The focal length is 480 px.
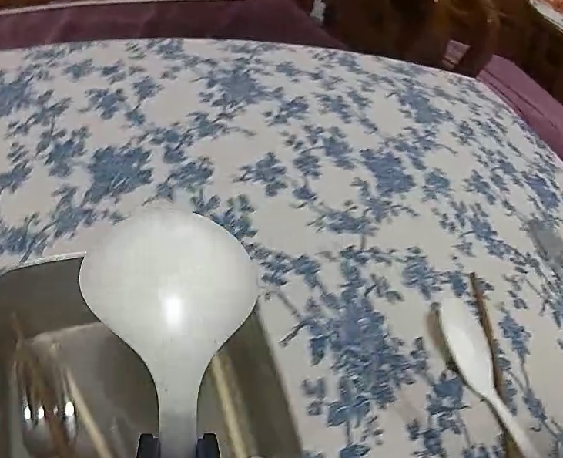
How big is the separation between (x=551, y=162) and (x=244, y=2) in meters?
0.796

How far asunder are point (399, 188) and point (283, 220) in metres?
0.128

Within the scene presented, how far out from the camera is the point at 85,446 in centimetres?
18.5

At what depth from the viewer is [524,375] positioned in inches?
11.50

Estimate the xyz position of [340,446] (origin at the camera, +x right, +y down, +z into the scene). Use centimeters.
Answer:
(3.4, 10.7, 22.3)

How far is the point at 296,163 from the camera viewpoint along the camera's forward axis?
39.3cm

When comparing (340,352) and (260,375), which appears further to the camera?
(340,352)

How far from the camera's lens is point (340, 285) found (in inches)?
11.94

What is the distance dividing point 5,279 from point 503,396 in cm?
29.7

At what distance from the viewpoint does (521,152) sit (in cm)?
56.9

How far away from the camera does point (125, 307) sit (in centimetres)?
12.1

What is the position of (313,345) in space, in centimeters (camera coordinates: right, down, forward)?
(1.9, 6.5, 26.4)

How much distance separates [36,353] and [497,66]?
1.389 meters

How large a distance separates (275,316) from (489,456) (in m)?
0.156

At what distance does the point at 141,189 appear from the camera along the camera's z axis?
32.7 cm

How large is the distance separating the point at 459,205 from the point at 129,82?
0.334m

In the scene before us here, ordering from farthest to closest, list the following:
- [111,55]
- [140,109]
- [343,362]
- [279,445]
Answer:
1. [111,55]
2. [140,109]
3. [343,362]
4. [279,445]

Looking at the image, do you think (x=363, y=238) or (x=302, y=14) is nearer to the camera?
(x=363, y=238)

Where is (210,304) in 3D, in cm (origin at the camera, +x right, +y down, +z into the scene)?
(-1.9, 2.1, 12.8)

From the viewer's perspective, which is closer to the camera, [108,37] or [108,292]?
[108,292]

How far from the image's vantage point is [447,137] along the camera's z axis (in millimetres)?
519

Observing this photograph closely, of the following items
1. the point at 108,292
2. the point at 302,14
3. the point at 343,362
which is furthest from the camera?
the point at 302,14

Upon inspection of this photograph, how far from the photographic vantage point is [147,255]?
12.9cm
